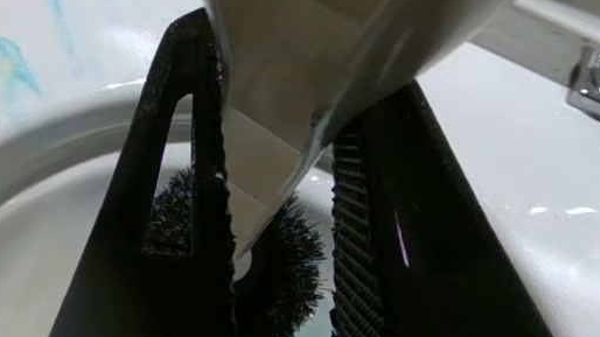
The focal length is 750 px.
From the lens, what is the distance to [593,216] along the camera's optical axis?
284mm

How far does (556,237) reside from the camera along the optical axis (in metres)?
0.281

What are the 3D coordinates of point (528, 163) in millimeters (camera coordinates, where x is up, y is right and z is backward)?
(3, 81, -286)

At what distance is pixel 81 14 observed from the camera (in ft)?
0.917

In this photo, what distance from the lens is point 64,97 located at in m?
0.272

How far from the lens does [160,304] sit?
0.076 m

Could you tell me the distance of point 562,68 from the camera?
0.949 ft

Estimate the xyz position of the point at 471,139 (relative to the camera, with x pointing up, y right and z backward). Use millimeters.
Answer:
(12, 61, -286)

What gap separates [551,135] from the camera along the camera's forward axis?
0.289m

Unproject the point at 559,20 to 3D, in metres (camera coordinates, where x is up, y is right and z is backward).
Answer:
(0.050, 0.085, -0.255)

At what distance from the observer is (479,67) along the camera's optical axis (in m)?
0.292

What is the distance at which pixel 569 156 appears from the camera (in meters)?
0.288
